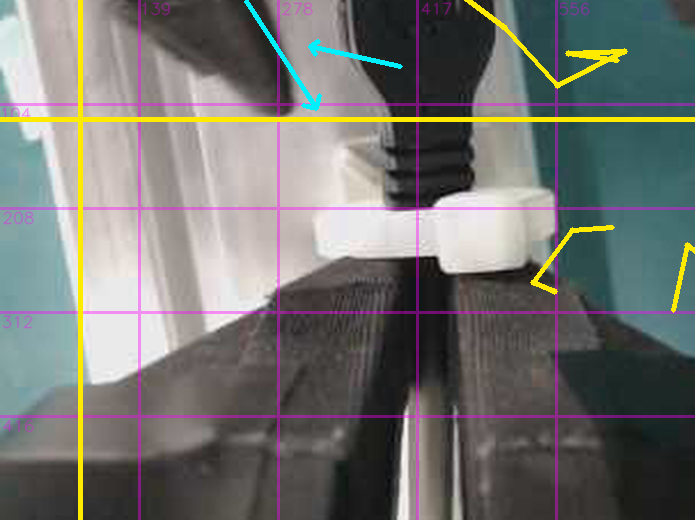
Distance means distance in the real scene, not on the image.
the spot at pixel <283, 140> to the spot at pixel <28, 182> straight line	4.6 centimetres.
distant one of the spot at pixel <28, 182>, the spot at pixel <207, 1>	The spot at pixel <28, 182>.
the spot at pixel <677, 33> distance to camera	21.0 centimetres.
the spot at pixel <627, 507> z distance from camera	7.9 centimetres.
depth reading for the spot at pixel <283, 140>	18.6 centimetres.
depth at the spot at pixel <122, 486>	7.9 centimetres.
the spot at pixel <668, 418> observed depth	8.9 centimetres.
